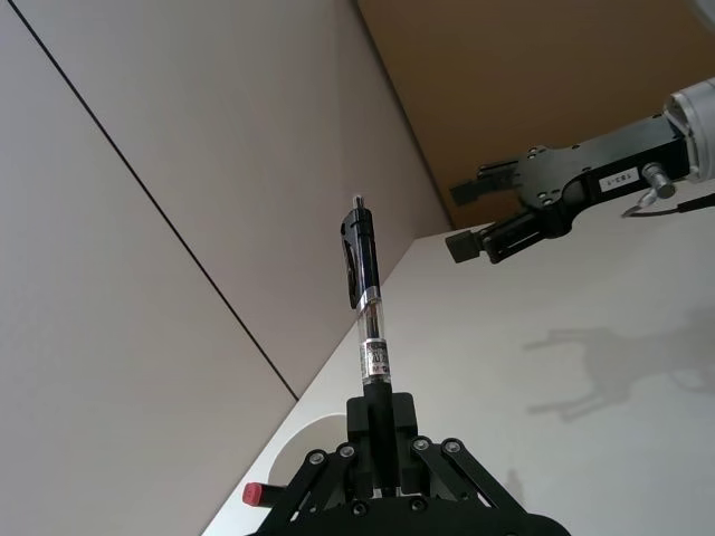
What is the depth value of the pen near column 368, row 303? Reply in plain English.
From the viewpoint of this photo, the pen near column 368, row 303 is 17.9 cm away.
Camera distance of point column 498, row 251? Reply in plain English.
Point column 498, row 251 sits 27.7 cm from the camera.
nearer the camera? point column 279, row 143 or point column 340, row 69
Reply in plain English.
Of point column 279, row 143 and point column 340, row 69, nearest the camera position is point column 279, row 143.
